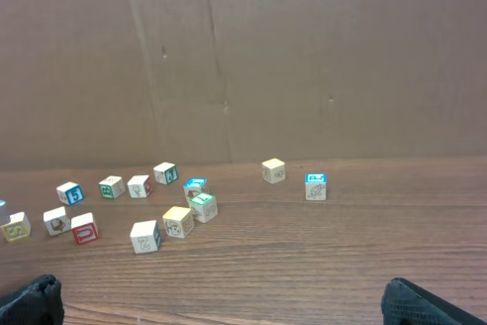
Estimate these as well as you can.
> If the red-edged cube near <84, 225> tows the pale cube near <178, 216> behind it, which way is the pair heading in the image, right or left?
left
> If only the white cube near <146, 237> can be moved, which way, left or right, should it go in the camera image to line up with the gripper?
right
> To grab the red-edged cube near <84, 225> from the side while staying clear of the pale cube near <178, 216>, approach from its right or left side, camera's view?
left
